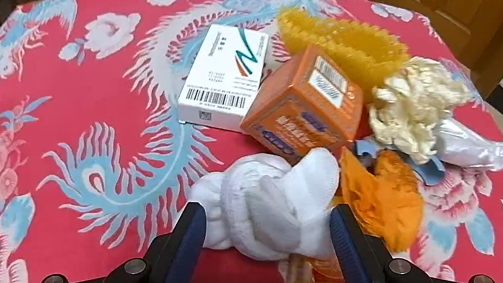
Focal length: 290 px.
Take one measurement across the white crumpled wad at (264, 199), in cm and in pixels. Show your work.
Physical size ≈ 5.2 cm
Edge pixels: (262, 153), (268, 261)
Size in the image = √((268 - 262)² + (261 - 153)²) = 108 px
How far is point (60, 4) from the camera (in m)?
0.26
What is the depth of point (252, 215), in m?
0.12
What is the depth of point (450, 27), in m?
1.24
